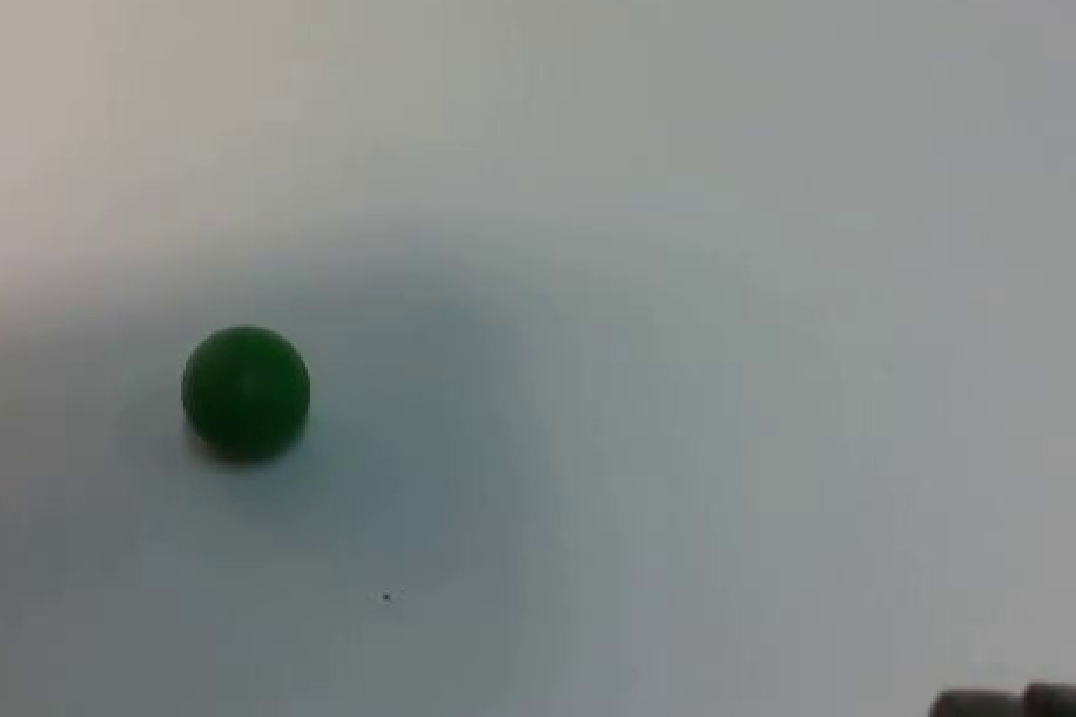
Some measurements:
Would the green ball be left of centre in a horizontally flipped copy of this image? No
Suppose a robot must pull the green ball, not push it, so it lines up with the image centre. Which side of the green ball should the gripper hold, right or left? Right
